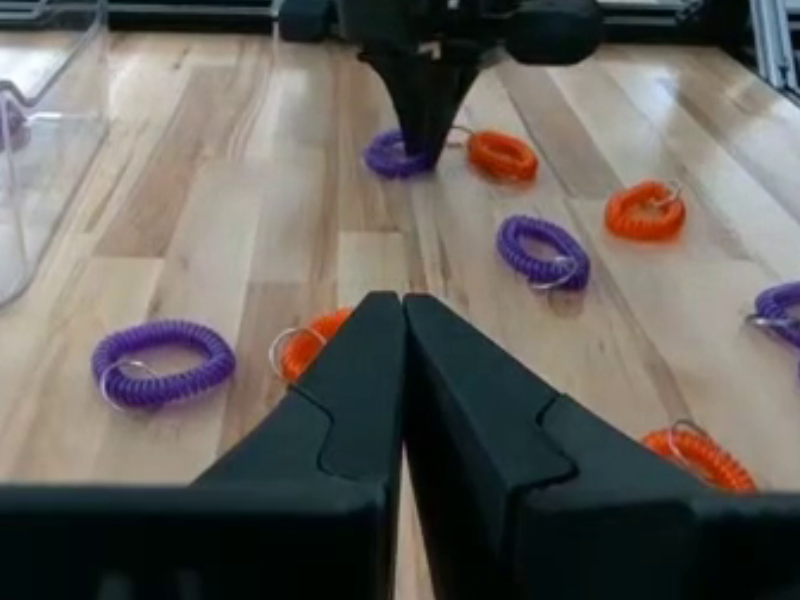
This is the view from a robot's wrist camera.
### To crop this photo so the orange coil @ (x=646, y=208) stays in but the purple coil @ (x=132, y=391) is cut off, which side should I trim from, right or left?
Left.

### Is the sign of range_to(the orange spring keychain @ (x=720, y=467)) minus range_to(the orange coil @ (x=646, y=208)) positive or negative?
Negative.

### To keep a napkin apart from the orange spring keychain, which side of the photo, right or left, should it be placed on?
Left.

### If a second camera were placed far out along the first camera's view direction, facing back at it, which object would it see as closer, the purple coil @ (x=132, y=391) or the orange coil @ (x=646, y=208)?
The orange coil.

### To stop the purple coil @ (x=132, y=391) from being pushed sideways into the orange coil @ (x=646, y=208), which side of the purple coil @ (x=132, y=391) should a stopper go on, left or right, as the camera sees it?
Right.

